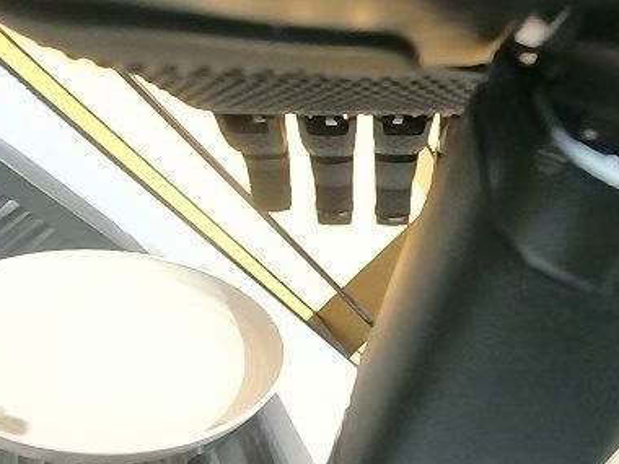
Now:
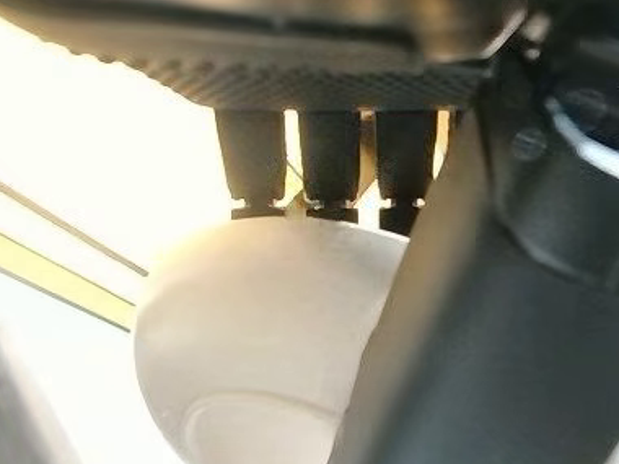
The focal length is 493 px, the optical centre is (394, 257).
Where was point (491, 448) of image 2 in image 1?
on the gripper
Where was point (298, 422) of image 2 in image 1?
hidden
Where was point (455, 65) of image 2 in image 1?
on the gripper
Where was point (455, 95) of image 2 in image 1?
on the gripper
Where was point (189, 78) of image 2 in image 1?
on the gripper
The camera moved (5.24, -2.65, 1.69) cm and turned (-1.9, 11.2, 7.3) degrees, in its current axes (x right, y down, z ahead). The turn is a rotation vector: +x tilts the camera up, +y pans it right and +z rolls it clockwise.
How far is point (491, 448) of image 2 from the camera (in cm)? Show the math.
In image 1: it moves with the camera, so can't triangulate
Depth by eye ≈ 6.6 cm
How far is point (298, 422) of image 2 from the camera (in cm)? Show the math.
In image 1: hidden, so can't triangulate
Depth by eye ≈ 11.0 cm
